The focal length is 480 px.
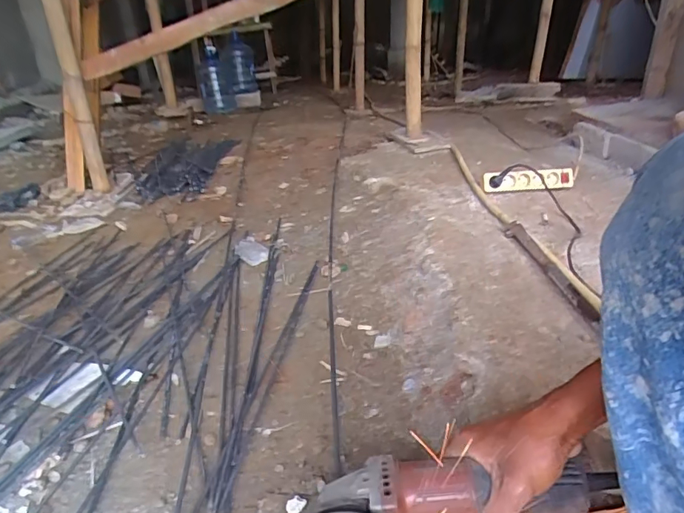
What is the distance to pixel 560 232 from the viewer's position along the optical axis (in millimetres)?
1158

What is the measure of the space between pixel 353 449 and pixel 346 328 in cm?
28.9

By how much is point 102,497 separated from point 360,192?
1115 millimetres

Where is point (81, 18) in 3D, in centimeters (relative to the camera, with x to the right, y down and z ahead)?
(-80.6, -73.7, 147.9)

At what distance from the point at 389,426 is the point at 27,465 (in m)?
0.525

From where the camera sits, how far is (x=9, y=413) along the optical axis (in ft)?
2.580

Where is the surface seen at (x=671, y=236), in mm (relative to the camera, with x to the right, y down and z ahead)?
(159, -9, 230)

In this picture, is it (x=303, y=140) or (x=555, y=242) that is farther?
(x=303, y=140)

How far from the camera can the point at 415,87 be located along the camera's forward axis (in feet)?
6.263

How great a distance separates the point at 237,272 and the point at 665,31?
1.768m

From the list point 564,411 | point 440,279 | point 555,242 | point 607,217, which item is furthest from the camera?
point 607,217

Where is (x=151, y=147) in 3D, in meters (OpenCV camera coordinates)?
(-1.037, -0.590, 2.598)

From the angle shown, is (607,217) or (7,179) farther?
(7,179)

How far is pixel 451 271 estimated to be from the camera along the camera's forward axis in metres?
0.978

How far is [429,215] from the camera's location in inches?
49.47

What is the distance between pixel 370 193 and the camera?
4.934 ft

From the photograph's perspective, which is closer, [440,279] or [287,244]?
[440,279]

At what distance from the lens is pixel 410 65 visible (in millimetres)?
1810

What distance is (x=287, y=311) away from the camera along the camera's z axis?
104.5 centimetres

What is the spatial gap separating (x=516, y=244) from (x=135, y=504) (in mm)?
897

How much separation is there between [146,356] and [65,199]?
1036 mm

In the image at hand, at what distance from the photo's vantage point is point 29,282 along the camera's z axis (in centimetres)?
117.1

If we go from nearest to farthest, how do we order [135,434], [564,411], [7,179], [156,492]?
[564,411] < [156,492] < [135,434] < [7,179]
